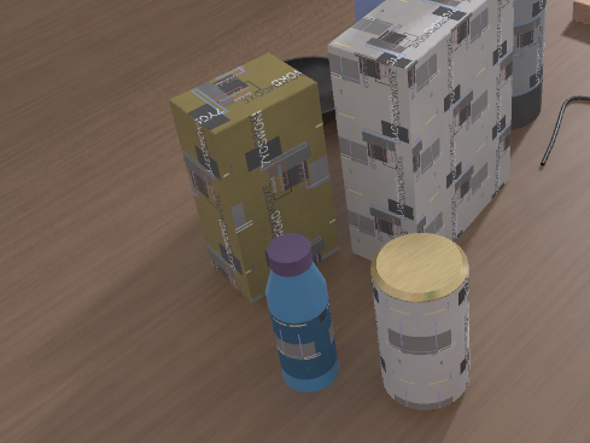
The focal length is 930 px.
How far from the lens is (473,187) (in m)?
0.797

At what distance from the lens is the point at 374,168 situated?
72.4 cm

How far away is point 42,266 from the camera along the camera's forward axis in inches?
33.57

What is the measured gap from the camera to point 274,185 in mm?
729

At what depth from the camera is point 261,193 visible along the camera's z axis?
72.4 centimetres

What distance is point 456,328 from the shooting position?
62.5 cm

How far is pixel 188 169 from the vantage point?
74.9cm

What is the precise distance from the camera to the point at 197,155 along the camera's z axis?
0.717 meters
